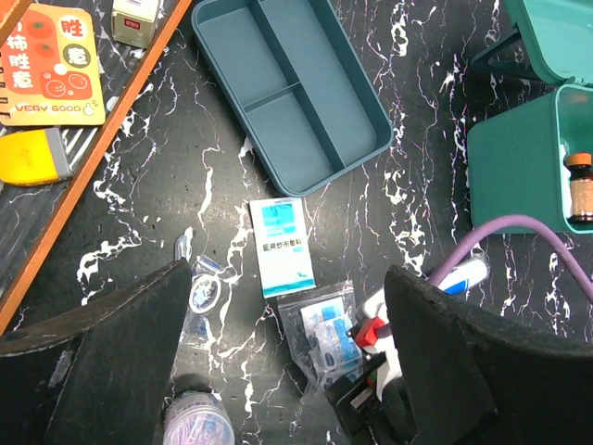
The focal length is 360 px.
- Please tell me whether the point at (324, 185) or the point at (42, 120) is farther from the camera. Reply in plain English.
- The point at (324, 185) is further.
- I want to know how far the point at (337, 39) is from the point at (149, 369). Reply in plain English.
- approx 40.7 centimeters
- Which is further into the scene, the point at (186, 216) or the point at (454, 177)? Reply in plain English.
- I think the point at (454, 177).
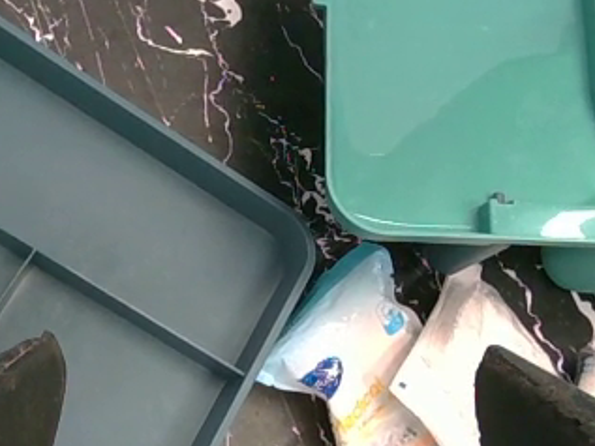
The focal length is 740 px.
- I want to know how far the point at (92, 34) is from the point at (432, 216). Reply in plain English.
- approx 18.5 centimeters
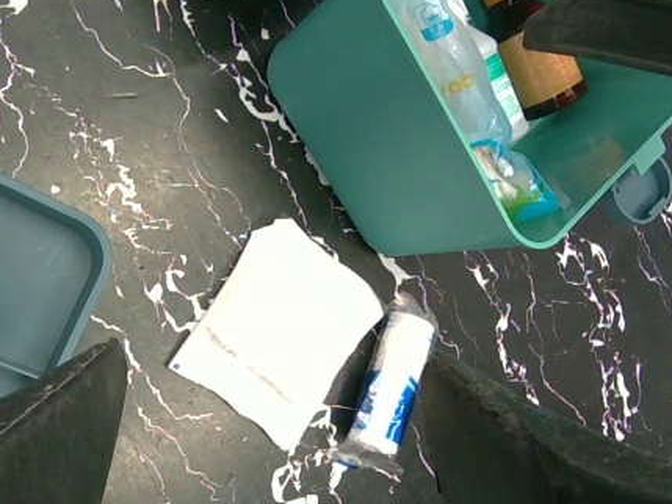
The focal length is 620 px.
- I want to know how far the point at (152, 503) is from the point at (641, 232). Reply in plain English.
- approx 44.2 centimeters
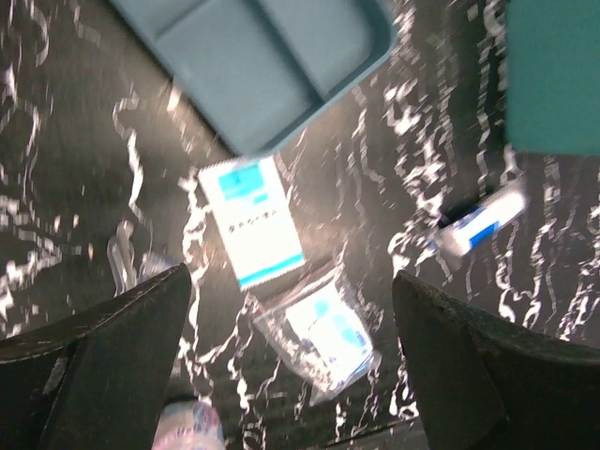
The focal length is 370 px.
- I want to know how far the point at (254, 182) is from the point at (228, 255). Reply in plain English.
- approx 6.3 centimeters
